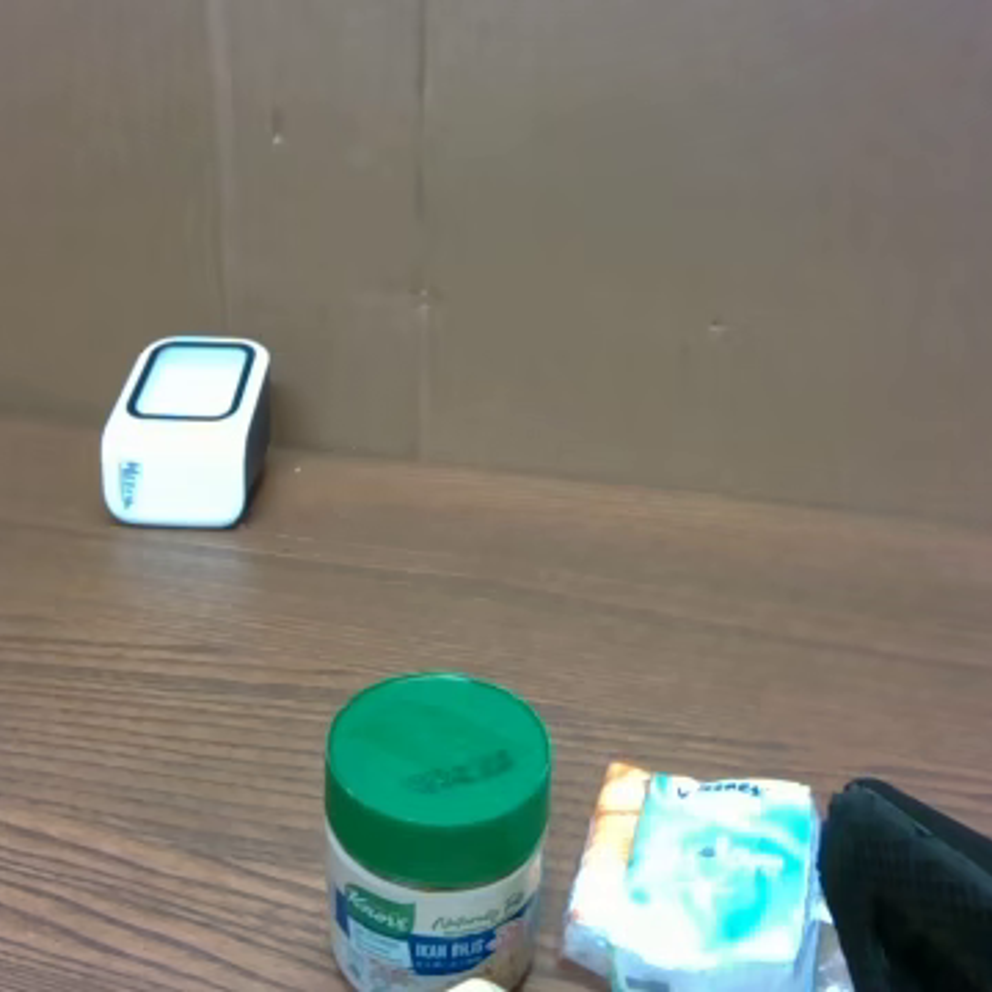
Q: The green lid width? (Unit: millimetres) Leave out the unit.
A: 62
Q: Which is at a greater distance from the camera, the green lid or the white barcode scanner?
A: white barcode scanner
